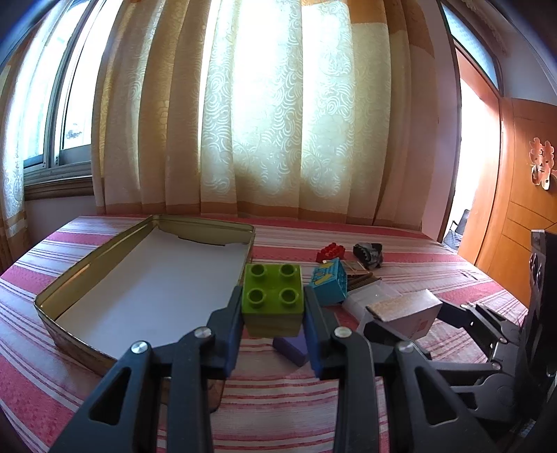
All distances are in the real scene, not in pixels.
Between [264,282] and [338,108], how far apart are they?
519 mm

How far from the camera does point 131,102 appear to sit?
0.343 meters

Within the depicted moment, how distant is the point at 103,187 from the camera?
43.7 centimetres

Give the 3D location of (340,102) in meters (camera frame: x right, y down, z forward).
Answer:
(0.173, -0.344, 0.441)

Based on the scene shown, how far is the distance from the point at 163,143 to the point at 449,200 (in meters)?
1.147

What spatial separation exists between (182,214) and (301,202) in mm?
318

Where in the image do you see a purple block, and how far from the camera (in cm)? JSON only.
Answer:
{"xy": [291, 348], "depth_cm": 17.2}

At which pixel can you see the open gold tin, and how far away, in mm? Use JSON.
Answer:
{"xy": [209, 232], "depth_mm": 364}

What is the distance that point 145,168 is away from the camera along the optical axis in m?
0.432

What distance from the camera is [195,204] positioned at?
0.506 m

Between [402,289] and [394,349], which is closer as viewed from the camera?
[394,349]

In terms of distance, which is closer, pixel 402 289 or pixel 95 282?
pixel 95 282

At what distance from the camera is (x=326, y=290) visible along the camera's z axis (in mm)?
241

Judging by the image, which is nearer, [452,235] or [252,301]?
[252,301]

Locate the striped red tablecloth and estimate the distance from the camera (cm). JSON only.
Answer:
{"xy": [279, 401], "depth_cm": 13.4}

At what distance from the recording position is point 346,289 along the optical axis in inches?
10.71

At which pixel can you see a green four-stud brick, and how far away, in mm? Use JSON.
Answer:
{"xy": [272, 296], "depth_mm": 102}

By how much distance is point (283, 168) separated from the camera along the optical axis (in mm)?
500

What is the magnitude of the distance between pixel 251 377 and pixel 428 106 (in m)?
0.839

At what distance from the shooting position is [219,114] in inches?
15.96

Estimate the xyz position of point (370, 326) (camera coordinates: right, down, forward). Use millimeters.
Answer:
(68, 60, 126)
